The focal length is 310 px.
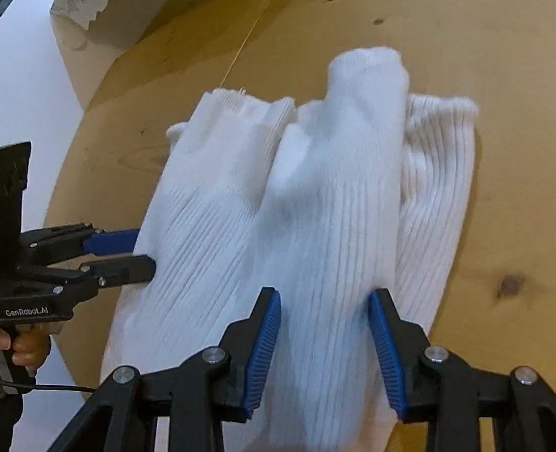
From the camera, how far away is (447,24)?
199mm

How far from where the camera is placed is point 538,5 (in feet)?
0.475

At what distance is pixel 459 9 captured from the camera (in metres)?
0.195

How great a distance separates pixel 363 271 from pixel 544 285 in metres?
0.111

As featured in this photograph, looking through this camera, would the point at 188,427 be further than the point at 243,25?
No

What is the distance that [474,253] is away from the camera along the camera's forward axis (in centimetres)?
15.3

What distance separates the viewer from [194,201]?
231 millimetres

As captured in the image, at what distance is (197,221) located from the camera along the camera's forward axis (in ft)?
0.739

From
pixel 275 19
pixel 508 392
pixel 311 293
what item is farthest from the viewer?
pixel 275 19

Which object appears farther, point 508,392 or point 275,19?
point 275,19

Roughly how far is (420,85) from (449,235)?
0.129 meters

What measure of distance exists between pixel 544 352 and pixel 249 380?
0.159m

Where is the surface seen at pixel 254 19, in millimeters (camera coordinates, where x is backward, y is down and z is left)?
(-383, -304, 45)

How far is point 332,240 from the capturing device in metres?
0.138

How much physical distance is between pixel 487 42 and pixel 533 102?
71 mm

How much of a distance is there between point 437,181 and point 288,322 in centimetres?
11.0

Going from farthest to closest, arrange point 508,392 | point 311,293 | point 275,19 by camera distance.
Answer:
point 275,19, point 311,293, point 508,392

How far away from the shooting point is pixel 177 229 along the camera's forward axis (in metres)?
0.229

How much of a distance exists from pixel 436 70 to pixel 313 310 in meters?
0.204

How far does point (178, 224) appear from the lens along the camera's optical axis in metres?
0.230

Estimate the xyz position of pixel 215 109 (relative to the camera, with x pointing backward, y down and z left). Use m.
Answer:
(-0.253, -0.101, 0.056)

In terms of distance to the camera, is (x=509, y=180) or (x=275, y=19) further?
(x=275, y=19)

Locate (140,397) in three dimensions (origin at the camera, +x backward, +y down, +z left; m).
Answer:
(-0.070, 0.048, 0.040)
